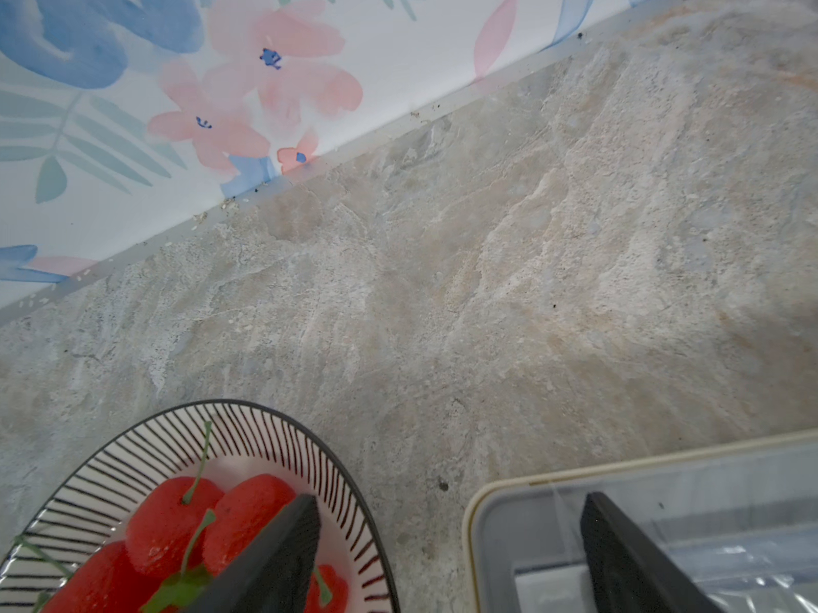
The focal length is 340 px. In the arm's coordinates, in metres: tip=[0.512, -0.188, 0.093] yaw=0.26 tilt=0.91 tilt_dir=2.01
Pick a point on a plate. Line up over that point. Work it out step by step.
Plate: at (259, 441)
Going straight down, the gripper lands at: (486, 494)
Error right in the image ~ -0.104 m
Error up in the image ~ 0.021 m
Image right, in the arm's axes = (cos(yaw), sin(yaw)) = (cos(0.26), sin(0.26)) = (0.966, 0.257)
Image up, in the arm's axes = (-sin(yaw), cos(yaw)) = (-0.257, 0.966)
Move = error right * image right + error up * image up = -0.104 * (0.966, 0.257) + 0.021 * (-0.257, 0.966) = (-0.106, -0.006) m
Target = tip + move = (0.512, -0.188) + (-0.106, -0.006) = (0.406, -0.194) m
Distance to move = sqrt((-0.106)**2 + (-0.006)**2) = 0.106 m
Lined up to begin with (within 0.02 m)? 0.106 >= 0.02, so no
